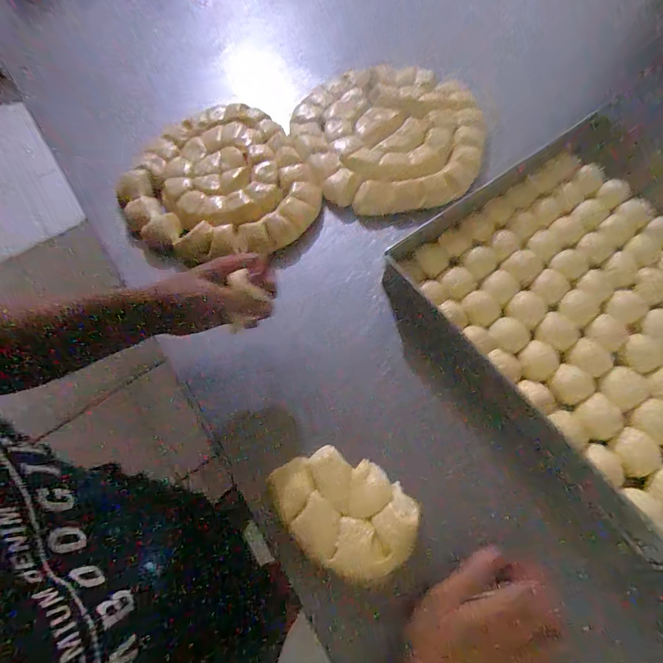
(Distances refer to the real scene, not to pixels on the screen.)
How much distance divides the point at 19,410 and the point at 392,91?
680mm

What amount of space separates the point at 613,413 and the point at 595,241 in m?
0.232

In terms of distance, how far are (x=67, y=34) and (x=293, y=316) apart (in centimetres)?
57.0

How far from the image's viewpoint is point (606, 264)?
47.5cm

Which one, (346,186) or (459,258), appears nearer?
(459,258)

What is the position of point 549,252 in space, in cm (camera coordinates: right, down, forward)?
(28.2, -10.2, 48.2)

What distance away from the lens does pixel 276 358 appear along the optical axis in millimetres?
438

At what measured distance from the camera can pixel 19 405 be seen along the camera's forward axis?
0.355 metres

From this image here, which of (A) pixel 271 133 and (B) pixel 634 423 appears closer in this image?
(B) pixel 634 423

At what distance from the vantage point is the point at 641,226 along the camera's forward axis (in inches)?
19.44

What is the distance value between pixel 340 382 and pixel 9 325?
331 mm

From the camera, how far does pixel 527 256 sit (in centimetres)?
47.9

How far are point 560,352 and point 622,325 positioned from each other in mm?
86

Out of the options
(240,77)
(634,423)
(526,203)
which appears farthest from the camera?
(240,77)

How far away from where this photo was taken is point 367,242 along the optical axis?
1.704 ft

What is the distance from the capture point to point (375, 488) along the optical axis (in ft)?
1.195

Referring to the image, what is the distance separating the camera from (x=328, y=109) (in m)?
0.598

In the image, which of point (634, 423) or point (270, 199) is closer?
point (634, 423)

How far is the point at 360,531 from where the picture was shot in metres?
0.347

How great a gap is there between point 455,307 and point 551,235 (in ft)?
0.585

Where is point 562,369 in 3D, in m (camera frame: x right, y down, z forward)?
(0.256, 0.042, 0.414)

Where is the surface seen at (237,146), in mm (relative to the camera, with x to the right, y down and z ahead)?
(-142, -279, 561)

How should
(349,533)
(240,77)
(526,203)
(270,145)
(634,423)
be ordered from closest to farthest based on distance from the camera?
(349,533)
(634,423)
(526,203)
(270,145)
(240,77)
